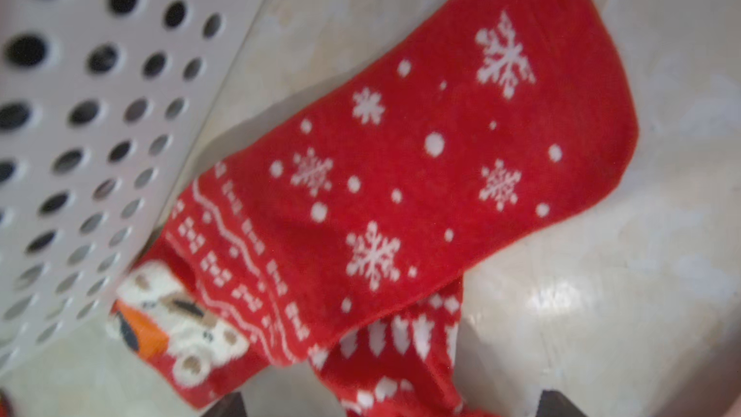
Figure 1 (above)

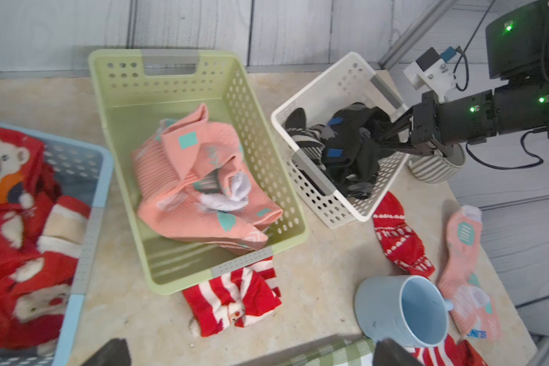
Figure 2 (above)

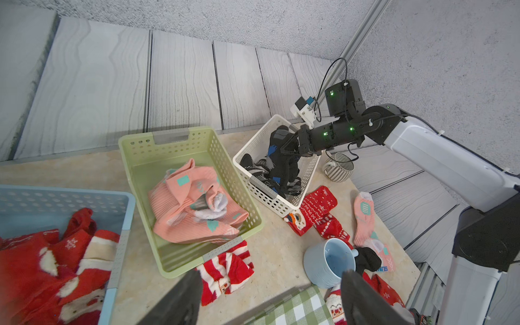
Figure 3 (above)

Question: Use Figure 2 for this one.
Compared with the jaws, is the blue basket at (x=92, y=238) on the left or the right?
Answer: left

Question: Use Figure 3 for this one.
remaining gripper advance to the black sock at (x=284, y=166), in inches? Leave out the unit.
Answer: 15.3

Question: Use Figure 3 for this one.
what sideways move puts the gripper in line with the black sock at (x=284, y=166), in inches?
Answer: 2.0 to the right

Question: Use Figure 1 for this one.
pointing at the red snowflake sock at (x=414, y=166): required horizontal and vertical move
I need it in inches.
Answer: 0.2 to the right and 1.9 up

